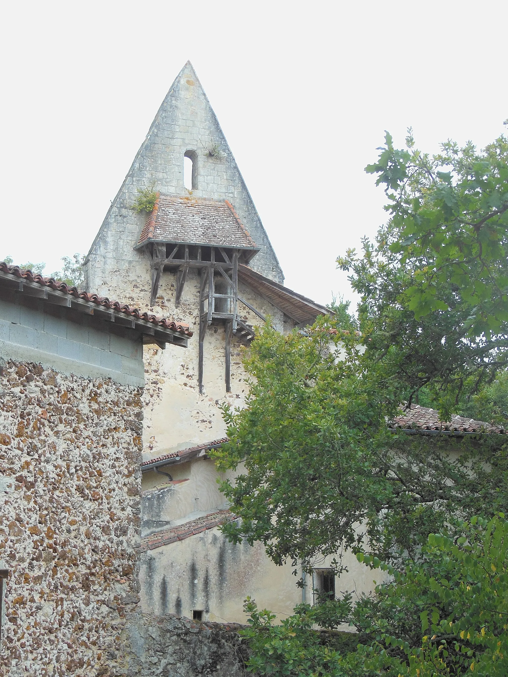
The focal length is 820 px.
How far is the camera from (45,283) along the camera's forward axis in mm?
9922

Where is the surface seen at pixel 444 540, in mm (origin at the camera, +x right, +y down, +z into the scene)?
(1568, 1661, 6766)

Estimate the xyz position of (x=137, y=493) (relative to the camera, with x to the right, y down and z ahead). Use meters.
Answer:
(-1.60, 2.12, 11.24)

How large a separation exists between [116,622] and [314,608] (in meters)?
2.79

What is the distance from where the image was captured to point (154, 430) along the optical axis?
71.1 ft

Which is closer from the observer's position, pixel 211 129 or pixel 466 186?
pixel 466 186

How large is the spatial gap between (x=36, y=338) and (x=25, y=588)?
9.89ft

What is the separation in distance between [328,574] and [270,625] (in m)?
4.68

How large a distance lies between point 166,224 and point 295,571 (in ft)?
39.8

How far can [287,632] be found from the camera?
10844mm

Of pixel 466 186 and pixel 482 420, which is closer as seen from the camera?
pixel 466 186

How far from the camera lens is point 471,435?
14820 millimetres

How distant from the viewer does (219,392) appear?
22906 millimetres

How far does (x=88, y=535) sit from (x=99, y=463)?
94 cm

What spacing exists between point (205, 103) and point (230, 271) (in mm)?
6173

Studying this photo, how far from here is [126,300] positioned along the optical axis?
894 inches

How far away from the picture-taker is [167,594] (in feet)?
47.4

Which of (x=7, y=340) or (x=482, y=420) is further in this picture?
(x=482, y=420)

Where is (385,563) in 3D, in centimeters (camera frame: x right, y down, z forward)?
(178, 306, 1117)

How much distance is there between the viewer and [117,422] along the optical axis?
1127 cm

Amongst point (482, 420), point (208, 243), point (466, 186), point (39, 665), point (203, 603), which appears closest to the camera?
point (466, 186)

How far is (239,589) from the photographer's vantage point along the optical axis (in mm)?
14625

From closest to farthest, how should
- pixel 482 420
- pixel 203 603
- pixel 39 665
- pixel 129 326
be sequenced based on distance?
pixel 39 665
pixel 129 326
pixel 203 603
pixel 482 420
